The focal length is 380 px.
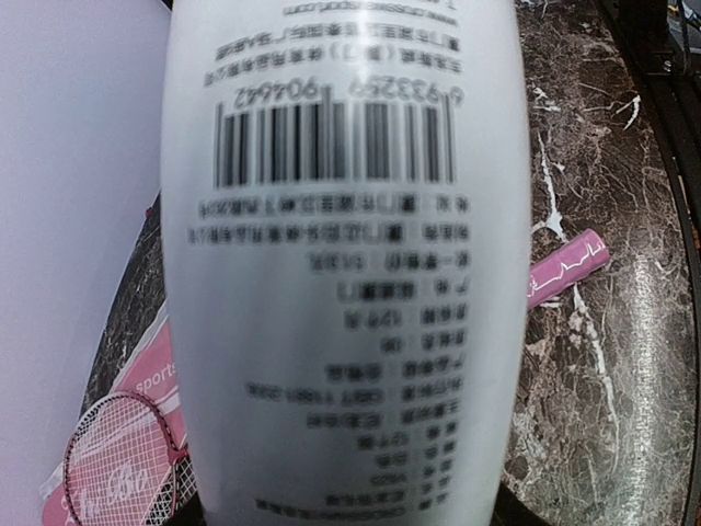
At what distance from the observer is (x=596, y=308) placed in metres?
0.23

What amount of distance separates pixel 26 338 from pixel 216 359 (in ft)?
1.92

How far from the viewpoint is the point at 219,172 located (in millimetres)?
47

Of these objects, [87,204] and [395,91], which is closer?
[395,91]

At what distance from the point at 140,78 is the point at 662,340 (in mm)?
817

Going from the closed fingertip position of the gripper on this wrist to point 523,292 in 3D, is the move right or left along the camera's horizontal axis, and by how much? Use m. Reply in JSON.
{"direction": "right", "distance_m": 0.026}

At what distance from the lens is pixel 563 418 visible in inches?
8.16

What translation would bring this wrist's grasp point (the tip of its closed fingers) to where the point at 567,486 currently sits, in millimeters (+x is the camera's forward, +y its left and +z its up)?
(92, -145, -90)

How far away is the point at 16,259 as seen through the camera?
40.7 cm

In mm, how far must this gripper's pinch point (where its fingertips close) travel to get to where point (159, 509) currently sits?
340

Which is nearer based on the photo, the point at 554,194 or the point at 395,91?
the point at 395,91

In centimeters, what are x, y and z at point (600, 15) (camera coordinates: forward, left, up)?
(33.1, -33.7, 32.2)

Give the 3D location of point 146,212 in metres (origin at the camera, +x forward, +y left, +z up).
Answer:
(0.602, 0.346, 0.093)

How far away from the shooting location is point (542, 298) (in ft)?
0.78

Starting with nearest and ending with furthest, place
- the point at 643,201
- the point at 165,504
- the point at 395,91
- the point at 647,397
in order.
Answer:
the point at 395,91 < the point at 647,397 < the point at 643,201 < the point at 165,504

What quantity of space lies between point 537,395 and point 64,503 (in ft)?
2.00

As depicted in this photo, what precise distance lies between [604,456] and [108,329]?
61.6cm

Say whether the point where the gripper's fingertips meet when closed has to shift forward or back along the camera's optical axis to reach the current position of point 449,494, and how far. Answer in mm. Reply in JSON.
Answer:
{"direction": "back", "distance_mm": 42}

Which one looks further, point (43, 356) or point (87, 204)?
point (87, 204)

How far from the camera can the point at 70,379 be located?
47.2cm

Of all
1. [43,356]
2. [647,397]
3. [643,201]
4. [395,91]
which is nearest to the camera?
[395,91]

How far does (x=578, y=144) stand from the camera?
284 millimetres

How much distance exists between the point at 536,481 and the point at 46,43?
816mm

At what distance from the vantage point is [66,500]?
36.0 cm

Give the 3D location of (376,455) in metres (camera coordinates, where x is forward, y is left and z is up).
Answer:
(0.047, -0.005, -0.026)

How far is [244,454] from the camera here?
1.97 inches

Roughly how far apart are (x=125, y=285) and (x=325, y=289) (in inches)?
23.03
